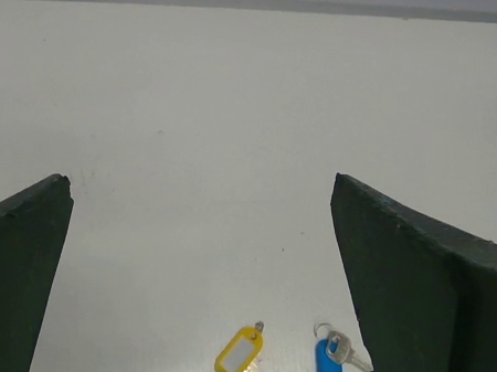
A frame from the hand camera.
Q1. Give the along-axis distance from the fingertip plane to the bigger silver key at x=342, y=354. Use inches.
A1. 0.3

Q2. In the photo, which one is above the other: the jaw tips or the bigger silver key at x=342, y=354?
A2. the jaw tips

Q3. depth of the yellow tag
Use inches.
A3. 14.3

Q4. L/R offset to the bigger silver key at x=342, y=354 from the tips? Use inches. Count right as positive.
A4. 4.8

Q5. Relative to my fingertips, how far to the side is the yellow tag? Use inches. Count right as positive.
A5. 1.4

